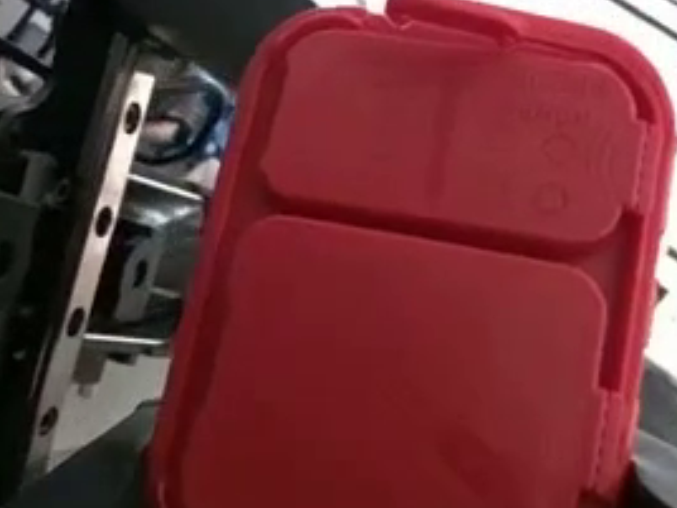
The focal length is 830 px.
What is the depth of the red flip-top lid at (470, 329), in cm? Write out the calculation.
Real size: about 4.5 cm
Edge pixels: (196, 271), (640, 365)
Apparent size = sqrt((640 - 196)^2 + (365 - 271)^2) = 454 px
Depth = focal length * real size / apparent size = 830 * 4.5 / 454 = 8.2 cm
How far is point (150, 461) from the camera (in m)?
0.09
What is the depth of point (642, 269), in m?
0.08
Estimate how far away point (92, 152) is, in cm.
15.3
